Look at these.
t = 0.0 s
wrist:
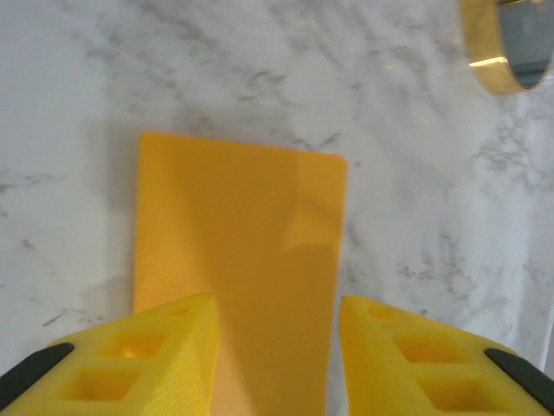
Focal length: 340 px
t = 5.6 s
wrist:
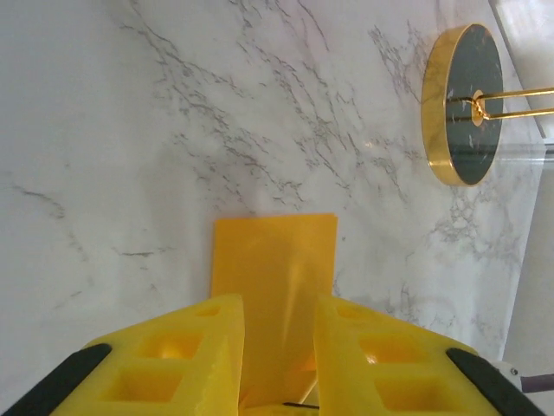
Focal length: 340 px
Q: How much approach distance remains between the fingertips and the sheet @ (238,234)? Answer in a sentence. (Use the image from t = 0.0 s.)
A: The approach-axis offset between the TCP and the sheet @ (238,234) is 0.039 meters.
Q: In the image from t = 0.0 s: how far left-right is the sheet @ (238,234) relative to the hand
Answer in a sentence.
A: The left/right displacement of the sheet @ (238,234) relative to the tool tip is 0.016 meters left.
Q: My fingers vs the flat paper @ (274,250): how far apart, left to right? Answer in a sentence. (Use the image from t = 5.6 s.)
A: In the left-right direction, the flat paper @ (274,250) is displaced from the claw by 0.003 meters left.
